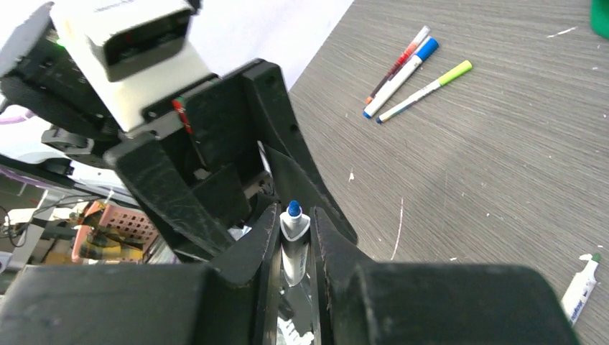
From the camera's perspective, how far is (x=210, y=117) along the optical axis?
170 mm

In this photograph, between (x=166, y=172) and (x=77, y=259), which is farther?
(x=77, y=259)

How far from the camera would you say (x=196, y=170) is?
0.613ft

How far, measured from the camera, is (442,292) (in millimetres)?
32

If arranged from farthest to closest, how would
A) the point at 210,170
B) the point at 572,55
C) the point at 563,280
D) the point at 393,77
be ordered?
the point at 393,77 → the point at 572,55 → the point at 563,280 → the point at 210,170

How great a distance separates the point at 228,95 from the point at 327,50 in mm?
540

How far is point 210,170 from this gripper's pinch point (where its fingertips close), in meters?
0.065

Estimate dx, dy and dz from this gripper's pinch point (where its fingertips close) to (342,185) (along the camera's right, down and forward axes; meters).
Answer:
(0.068, -0.005, 0.328)

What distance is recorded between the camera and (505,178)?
1.039 feet

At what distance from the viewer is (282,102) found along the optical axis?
0.183m

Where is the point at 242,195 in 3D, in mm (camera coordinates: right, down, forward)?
(-40, 13, 211)

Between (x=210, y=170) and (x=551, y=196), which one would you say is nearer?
(x=210, y=170)

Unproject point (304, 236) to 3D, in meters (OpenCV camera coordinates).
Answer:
(0.002, 0.023, 0.119)

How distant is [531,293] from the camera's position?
0.104ft

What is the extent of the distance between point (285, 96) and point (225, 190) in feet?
0.230

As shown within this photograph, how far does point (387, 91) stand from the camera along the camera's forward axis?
0.468m

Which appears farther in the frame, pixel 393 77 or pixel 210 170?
pixel 393 77

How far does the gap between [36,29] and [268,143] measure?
13.4cm

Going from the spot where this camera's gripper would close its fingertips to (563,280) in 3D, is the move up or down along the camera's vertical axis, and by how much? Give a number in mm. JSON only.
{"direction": "down", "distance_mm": 69}

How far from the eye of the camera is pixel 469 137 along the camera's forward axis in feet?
1.184

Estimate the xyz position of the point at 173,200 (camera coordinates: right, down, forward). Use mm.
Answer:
(-62, 12, 151)

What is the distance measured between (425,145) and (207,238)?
0.327 meters

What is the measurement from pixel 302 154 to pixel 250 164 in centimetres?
4.0

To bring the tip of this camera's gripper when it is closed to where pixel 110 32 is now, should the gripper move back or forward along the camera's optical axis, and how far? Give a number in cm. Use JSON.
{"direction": "back", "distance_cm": 3.1}

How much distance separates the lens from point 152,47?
5.52 inches

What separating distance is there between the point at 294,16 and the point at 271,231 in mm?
684

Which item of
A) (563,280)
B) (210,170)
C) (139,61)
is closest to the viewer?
(139,61)
